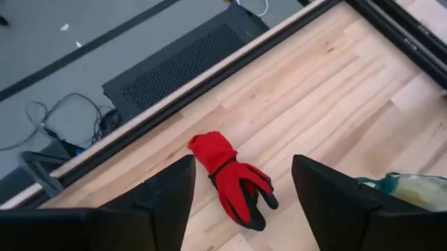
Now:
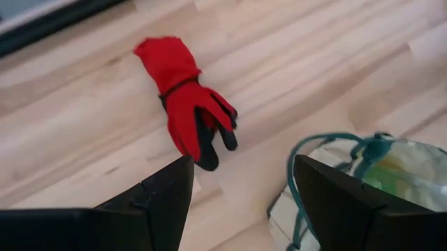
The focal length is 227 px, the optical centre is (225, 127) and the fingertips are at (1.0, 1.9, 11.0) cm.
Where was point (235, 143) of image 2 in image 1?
[276, 202]
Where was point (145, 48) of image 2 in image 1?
[195, 142]
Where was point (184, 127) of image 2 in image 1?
[233, 196]
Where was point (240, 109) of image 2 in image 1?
[272, 174]
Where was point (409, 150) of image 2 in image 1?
[417, 183]
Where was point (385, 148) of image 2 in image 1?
[394, 184]
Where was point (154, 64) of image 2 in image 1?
[203, 153]
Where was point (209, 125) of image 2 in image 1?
[252, 193]
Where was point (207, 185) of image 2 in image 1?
[258, 245]
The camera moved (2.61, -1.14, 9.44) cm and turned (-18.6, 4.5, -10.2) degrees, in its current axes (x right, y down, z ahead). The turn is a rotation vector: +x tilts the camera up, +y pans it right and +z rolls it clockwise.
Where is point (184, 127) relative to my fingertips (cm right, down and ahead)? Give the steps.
Same point in image 1: (233, 196)
Lens distortion: small
With the camera's turn undone = (233, 196) rotated by (18.6, -4.5, 10.2) degrees = (210, 119)
Parallax in x = 210 - 184 = 26 px
Pixels from centre = 210 - 225 = -15 px
Depth = (focal length · move right - pixels from centre · move ahead) / parallax = (227 · 2.61 - (-15) · 9.44) / 26 = (592.47 - (-141.6)) / 26 = 734.07 / 26 = 28.2 cm
Right of the camera = (x - centre x) · depth / focal length = (184 - 225) · 28.2 / 227 = -5.1 cm
Down from the camera = (y - centre y) · depth / focal length = (127 - 127) · 28.2 / 227 = 0.0 cm
From the fingertips = (right, down, depth) - fingertips = (-5.1, 0.0, 28.2) - (1.0, 1.9, 11.0) = (-6.1, -1.9, 17.2) cm
If I closed now, would that point be between the fingertips? no
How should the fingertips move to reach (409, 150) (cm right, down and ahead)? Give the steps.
Same point in image 1: (417, 183)
Lens distortion: small
With the camera's turn undone = (417, 183) rotated by (18.6, -4.5, 10.2) degrees = (375, 136)
Parallax in x = 375 - 409 = -34 px
Pixels from centre = 375 - 225 = 150 px
Depth = (focal length · move right - pixels from centre · move ahead) / parallax = (227 · 2.61 - 150 · 9.44) / (-34) = (592.47 - 1416) / (-34) = -823.53 / (-34) = 24.2 cm
Right of the camera ≈ 19.9 cm
Down from the camera ≈ 2.5 cm
From the fingertips = (right, down, depth) - fingertips = (19.9, 2.5, 24.2) - (1.0, 1.9, 11.0) = (18.9, 0.6, 13.2) cm
If I closed now, would that point be between the fingertips? no
